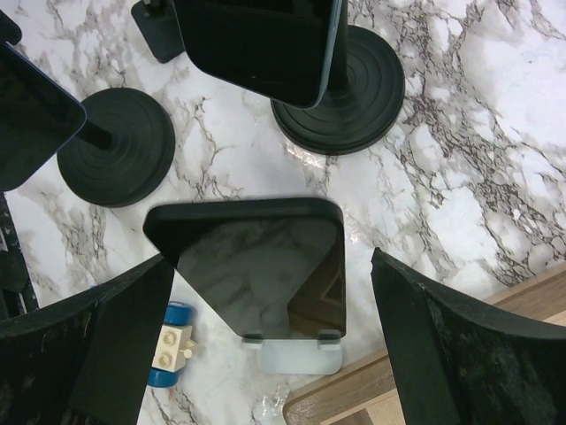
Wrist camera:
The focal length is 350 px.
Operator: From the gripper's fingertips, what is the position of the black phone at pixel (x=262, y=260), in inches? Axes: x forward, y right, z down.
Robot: (-0.5, -0.1, -0.1)
